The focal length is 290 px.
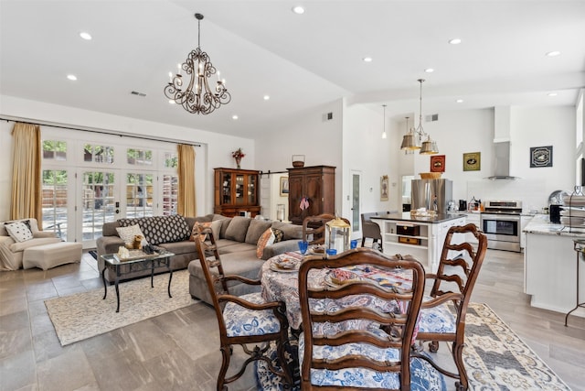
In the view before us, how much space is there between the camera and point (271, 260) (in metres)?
2.12

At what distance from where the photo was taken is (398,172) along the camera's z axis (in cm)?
946

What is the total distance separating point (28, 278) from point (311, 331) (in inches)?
202

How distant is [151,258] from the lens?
352cm

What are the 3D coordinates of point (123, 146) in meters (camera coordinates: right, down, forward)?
(-4.07, -1.17, 6.90)

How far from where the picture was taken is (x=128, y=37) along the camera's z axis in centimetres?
421

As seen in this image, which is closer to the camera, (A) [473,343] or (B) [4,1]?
(A) [473,343]

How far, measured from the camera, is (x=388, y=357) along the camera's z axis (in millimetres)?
1466

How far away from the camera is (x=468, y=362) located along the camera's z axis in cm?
220

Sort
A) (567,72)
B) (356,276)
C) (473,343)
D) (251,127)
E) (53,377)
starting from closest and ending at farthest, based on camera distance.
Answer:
1. (356,276)
2. (53,377)
3. (473,343)
4. (567,72)
5. (251,127)

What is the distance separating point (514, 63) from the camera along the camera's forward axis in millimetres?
4578

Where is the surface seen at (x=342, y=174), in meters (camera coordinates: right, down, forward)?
(1.19, -0.50, 6.86)

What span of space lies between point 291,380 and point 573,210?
11.9ft

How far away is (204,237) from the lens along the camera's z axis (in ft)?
7.45

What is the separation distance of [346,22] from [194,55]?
2.11 m

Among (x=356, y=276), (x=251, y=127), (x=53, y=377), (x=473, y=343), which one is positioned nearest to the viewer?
(x=356, y=276)

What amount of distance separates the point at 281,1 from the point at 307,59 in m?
1.62

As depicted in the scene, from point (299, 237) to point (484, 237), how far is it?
110 inches

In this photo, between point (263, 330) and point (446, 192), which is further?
point (446, 192)

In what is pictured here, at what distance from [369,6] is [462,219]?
13.8ft

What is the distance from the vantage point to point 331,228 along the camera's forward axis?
7.01ft

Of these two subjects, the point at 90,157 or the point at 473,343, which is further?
the point at 90,157

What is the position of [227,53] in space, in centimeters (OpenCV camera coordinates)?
(-113, -244, 493)
